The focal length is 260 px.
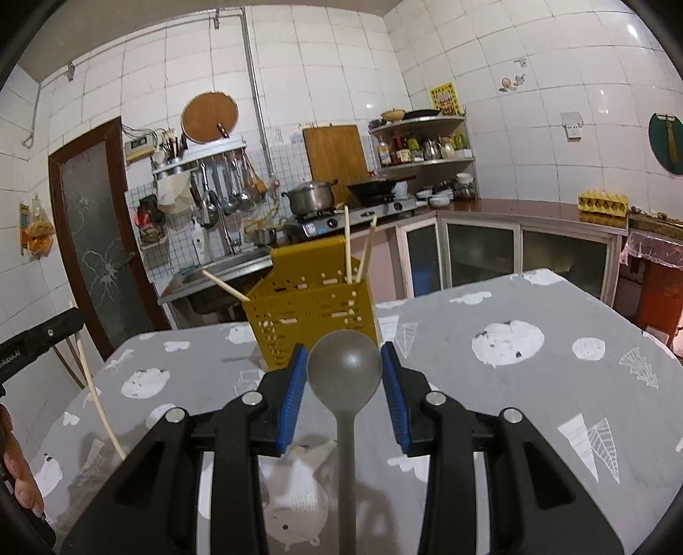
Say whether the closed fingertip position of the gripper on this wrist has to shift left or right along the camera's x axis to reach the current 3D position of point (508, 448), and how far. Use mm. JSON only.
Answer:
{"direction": "right", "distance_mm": 45}

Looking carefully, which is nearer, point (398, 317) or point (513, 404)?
point (513, 404)

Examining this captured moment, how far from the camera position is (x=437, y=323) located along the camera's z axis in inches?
15.33

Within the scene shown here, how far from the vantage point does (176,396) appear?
32.3cm

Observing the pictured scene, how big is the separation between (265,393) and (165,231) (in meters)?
1.649

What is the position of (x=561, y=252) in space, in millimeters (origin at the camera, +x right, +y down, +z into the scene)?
(997, -125, 887)

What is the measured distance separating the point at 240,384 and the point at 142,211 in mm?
1421

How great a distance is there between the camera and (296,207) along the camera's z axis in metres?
1.358

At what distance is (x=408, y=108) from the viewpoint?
1.906 metres

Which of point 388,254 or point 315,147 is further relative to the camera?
point 315,147

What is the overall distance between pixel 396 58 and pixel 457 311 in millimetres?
2508

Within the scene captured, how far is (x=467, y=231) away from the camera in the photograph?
1339 mm

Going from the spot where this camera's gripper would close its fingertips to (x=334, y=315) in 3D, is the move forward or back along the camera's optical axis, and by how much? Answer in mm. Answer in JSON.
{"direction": "forward", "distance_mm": 168}

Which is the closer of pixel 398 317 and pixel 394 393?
pixel 394 393

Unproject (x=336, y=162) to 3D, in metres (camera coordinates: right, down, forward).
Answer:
(-0.043, -0.817, 1.705)

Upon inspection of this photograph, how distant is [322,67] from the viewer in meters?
1.499

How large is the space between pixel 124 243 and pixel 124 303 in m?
0.395

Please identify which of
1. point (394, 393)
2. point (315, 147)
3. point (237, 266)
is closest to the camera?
point (394, 393)

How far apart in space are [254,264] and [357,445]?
95.0cm

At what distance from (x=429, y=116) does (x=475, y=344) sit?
1820mm

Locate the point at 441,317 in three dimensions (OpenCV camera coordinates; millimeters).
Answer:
(160, 60, 402)

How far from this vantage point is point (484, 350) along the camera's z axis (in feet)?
0.997

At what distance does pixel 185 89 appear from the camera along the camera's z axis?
112.6cm

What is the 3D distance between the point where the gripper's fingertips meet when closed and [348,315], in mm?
167

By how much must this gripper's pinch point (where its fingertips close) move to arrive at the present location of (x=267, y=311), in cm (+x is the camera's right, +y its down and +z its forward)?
(-8.9, 0.1, 17.3)

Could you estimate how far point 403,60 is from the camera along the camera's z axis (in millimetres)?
1709

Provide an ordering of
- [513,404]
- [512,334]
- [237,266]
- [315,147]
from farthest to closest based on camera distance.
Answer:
[315,147] > [237,266] > [512,334] > [513,404]
